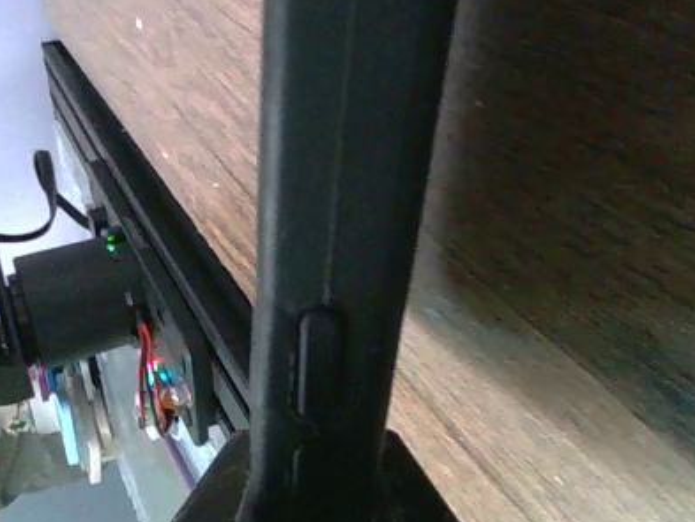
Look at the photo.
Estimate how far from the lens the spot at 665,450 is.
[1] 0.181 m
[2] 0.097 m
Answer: [2]
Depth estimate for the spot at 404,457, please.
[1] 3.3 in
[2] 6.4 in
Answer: [1]
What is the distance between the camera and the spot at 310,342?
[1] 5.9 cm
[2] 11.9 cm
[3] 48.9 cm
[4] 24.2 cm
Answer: [1]
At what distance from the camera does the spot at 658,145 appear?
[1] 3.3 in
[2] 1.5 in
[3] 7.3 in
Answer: [1]
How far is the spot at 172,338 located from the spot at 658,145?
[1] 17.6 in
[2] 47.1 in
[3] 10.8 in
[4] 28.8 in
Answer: [3]
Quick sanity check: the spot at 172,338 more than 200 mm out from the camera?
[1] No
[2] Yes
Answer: [2]
